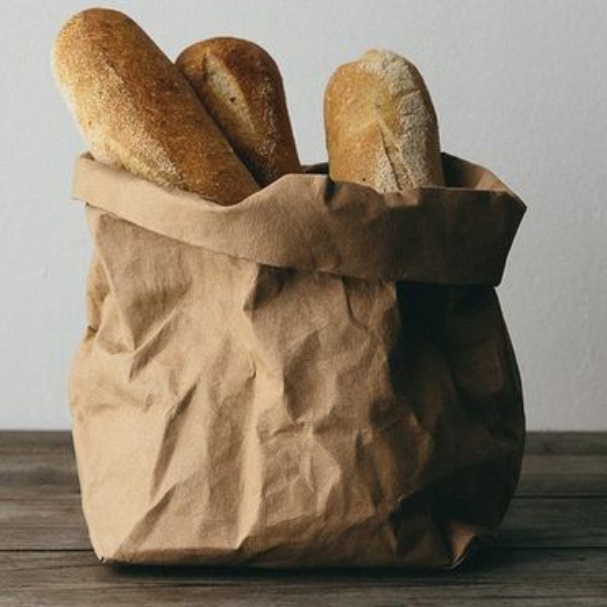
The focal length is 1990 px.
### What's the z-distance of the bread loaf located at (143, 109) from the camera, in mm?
1071 mm

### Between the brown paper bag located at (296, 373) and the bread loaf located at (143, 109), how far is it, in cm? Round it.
17 cm

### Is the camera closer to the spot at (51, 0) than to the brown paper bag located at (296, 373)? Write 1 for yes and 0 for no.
0

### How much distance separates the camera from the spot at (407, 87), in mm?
1094 mm

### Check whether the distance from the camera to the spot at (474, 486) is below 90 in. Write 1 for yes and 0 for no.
1

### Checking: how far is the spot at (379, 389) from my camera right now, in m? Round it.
1.03 m

